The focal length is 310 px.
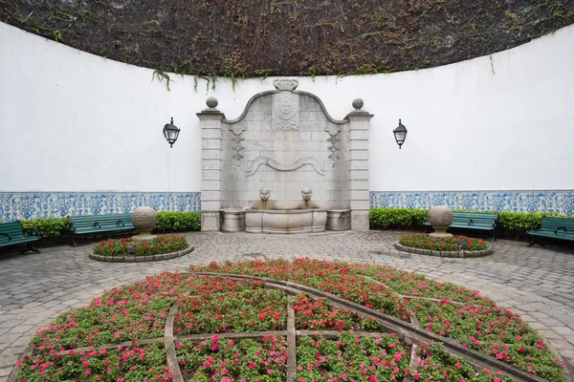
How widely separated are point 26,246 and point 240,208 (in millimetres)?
6029

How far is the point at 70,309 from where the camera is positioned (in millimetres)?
3902

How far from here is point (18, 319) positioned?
3752mm

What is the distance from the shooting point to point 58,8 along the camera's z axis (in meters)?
9.55

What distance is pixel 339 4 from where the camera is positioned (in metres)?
12.4

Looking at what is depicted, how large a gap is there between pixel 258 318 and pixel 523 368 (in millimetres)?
2368

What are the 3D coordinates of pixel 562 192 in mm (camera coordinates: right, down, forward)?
(7591, 40, 8594)

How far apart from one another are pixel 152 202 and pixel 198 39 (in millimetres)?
6458

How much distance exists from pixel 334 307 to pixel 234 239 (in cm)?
600

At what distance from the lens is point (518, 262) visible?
6344mm

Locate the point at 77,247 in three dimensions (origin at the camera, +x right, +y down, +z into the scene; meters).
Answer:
(-5.49, 1.49, 8.14)

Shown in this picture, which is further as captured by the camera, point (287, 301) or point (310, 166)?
point (310, 166)

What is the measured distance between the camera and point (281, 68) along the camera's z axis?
1222cm

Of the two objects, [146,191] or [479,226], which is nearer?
[479,226]

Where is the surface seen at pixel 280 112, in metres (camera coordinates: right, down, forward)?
(-0.23, -2.89, 11.38)

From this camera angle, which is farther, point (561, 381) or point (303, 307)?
point (303, 307)

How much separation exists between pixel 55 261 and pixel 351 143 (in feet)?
30.2

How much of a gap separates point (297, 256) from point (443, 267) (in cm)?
296

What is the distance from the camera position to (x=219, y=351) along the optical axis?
9.12 feet

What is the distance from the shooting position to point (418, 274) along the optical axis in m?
5.34

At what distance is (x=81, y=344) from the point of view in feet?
9.66

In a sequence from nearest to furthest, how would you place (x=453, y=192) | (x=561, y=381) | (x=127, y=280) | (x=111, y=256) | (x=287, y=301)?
(x=561, y=381), (x=287, y=301), (x=127, y=280), (x=111, y=256), (x=453, y=192)

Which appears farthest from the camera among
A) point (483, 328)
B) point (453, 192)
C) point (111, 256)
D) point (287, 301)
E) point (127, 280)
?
point (453, 192)
